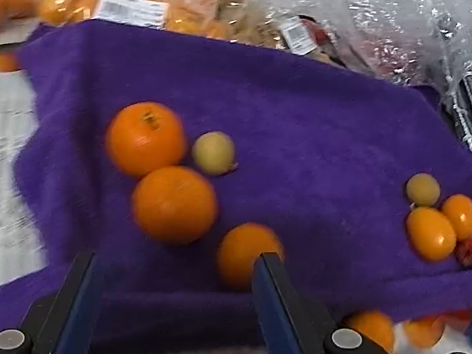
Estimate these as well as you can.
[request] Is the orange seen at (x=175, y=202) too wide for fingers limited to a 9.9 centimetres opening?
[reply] no
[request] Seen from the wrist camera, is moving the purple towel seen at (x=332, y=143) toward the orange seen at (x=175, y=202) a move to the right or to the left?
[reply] left
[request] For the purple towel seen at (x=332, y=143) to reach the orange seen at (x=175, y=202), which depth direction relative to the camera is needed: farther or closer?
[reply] closer
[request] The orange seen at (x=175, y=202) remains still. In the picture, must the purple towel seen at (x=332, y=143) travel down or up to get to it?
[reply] down
